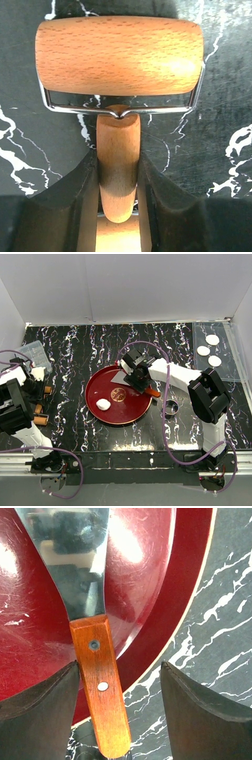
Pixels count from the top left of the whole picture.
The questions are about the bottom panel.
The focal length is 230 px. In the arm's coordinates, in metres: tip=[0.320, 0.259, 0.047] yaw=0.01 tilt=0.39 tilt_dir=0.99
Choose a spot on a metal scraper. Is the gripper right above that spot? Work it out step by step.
Metal scraper: at (101, 686)
Spot straight below the gripper: (110, 663)
Gap right in the picture ≈ -0.007 m
Gap up in the picture ≈ -0.012 m
Picture right, in the arm's axes = (cos(yaw), sin(yaw)) = (cos(0.01), sin(0.01)) = (1.000, 0.010)
Picture up, in the arm's axes = (-sin(yaw), cos(yaw)) = (-0.010, 1.000)
Move = gap right × picture right + gap up × picture up = -0.007 × (1.000, 0.010) + (-0.012) × (-0.010, 1.000) = (-0.007, -0.012) m
Goal = tip + move = (0.320, 0.259) + (-0.007, -0.012) = (0.313, 0.247) m
Distance to move = √((-0.007)² + (-0.012)²) = 0.014 m
Lined up (within 0.02 m)? 0.014 < 0.02, so yes
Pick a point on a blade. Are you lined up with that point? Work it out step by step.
Blade: at (67, 555)
Spot straight below the gripper: (110, 663)
Gap right in the picture ≈ -0.019 m
Gap up in the picture ≈ 0.067 m
Picture right, in the arm's axes = (cos(yaw), sin(yaw)) = (cos(0.01), sin(0.01)) = (1.000, 0.010)
Picture up, in the arm's axes = (-sin(yaw), cos(yaw)) = (-0.010, 1.000)
Move = gap right × picture right + gap up × picture up = -0.019 × (1.000, 0.010) + 0.067 × (-0.010, 1.000) = (-0.020, 0.067) m
Goal = tip + move = (0.320, 0.259) + (-0.020, 0.067) = (0.300, 0.326) m
Distance to move = √((-0.020)² + 0.067²) = 0.070 m
Lined up (within 0.02 m)? 0.070 ≥ 0.02, so no
